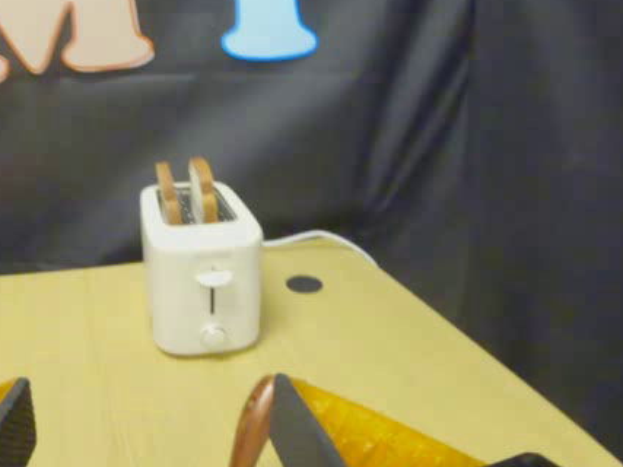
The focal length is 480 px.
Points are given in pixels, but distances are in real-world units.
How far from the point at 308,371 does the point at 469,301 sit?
61.9cm

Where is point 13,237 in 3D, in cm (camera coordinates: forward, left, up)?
(71.0, 52.5, -1.5)

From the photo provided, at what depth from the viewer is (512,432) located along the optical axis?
430 millimetres

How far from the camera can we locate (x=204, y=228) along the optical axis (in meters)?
0.489

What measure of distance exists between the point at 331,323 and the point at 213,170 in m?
0.378

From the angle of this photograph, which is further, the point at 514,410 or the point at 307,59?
the point at 307,59

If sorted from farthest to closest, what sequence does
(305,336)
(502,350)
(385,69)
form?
(502,350) > (385,69) > (305,336)

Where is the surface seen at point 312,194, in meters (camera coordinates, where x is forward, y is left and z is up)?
(0.887, -0.004, 0.082)

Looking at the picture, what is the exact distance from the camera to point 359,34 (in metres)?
0.801

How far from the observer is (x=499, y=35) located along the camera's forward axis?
2.711 feet

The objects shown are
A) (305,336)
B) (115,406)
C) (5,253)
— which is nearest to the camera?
(115,406)

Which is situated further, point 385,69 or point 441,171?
point 441,171

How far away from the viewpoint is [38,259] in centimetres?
74.8

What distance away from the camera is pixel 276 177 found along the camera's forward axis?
84.3 cm

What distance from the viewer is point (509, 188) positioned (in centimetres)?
89.9

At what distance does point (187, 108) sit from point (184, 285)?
417mm

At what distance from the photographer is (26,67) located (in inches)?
23.61

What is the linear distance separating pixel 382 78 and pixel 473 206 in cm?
36.2

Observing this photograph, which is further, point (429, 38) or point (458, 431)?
point (429, 38)

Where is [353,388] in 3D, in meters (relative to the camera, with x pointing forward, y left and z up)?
(0.497, -0.057, -0.193)

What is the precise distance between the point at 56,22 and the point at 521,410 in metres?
0.895

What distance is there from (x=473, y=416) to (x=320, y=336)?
230mm

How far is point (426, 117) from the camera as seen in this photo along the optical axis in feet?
2.989
